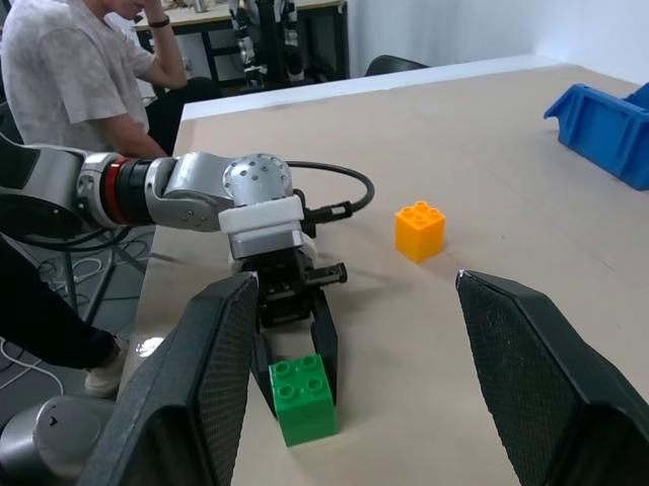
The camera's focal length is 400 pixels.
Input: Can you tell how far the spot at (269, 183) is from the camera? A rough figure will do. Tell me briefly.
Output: That's 28 cm.
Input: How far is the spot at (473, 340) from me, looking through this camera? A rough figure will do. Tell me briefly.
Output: About 9 cm.
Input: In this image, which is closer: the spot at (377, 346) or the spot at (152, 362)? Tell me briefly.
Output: The spot at (152, 362) is the nearer one.
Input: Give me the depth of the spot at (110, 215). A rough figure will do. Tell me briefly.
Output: The camera is 33 cm from the spot at (110, 215).
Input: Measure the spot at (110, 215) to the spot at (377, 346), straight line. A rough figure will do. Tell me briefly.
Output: Estimated: 24 cm.
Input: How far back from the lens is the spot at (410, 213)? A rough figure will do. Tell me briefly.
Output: Roughly 36 cm.
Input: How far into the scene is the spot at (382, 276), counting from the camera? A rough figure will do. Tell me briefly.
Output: 34 cm or so.
